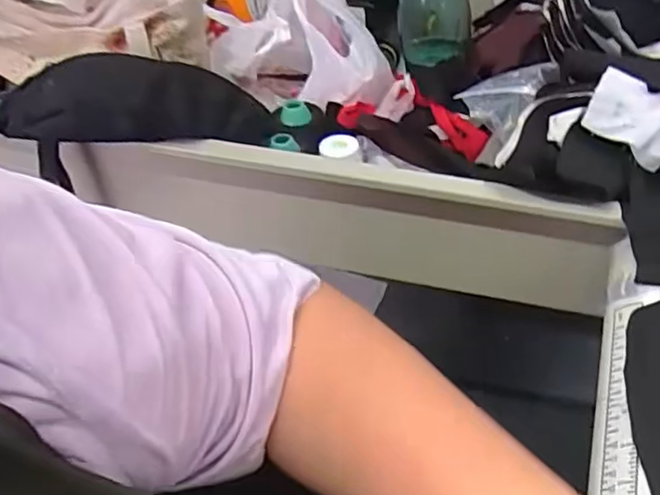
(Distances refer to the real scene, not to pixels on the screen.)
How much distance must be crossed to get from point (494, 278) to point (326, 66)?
0.299 metres

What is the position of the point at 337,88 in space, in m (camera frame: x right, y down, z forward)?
(0.017, -0.177, 0.691)

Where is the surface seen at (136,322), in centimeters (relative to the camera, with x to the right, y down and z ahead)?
(-6.7, 2.8, 24.9)

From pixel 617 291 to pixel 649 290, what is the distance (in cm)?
2.9

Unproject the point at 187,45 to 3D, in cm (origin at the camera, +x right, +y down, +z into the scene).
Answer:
(-14.1, -21.8, 71.6)

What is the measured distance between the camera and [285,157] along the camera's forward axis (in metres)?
0.593

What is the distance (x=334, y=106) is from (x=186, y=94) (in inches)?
5.88

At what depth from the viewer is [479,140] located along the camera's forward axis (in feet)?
2.078

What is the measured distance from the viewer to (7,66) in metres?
0.710

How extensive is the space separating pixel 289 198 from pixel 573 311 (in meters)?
0.314

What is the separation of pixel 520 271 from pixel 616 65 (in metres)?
0.220

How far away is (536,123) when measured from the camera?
1.782ft

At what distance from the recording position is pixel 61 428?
223 millimetres

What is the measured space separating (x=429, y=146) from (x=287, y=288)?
14.06 inches

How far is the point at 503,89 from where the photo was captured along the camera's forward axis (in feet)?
1.994

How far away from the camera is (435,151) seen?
0.625m

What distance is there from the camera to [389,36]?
0.880m

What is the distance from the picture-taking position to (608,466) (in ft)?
1.129

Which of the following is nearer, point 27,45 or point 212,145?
point 212,145
